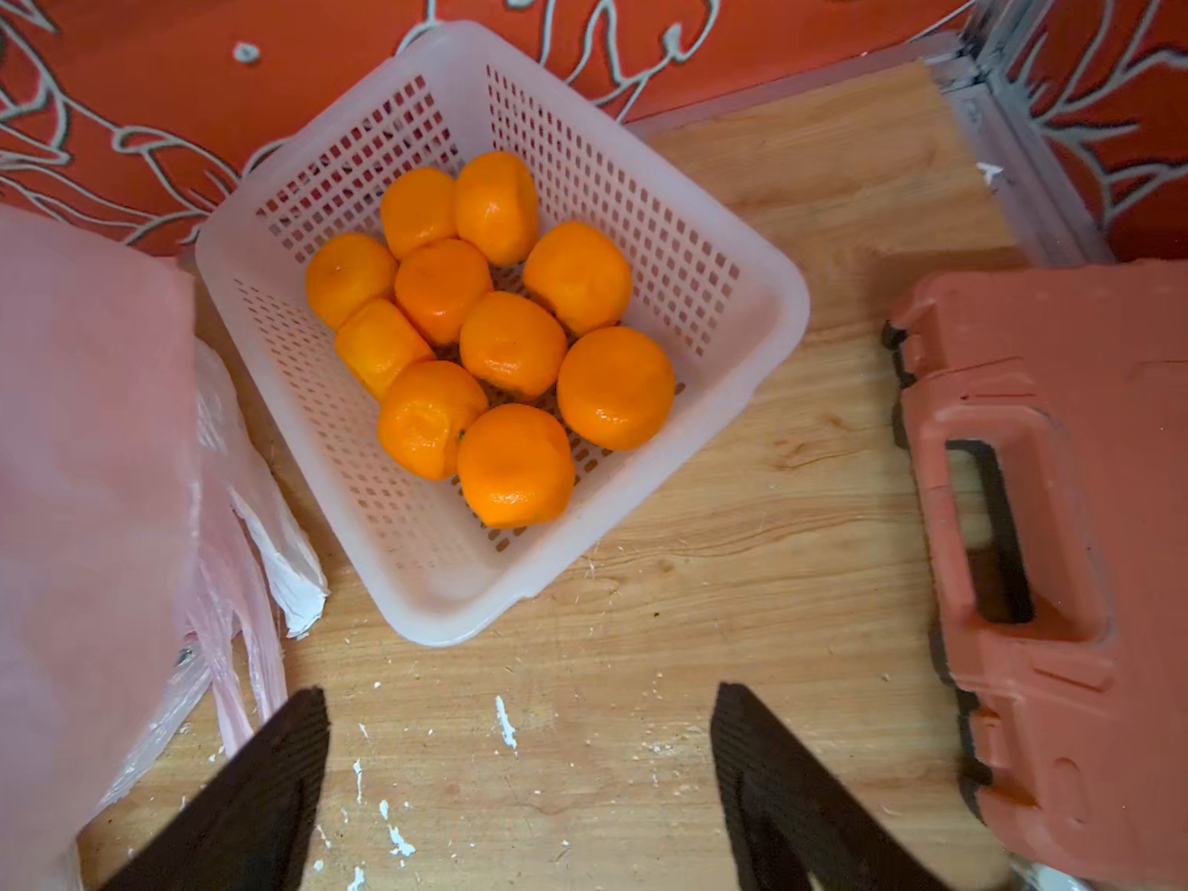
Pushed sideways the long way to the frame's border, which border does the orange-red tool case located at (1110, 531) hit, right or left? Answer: Left
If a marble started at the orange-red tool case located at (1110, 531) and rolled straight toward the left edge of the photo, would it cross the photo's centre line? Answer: Yes
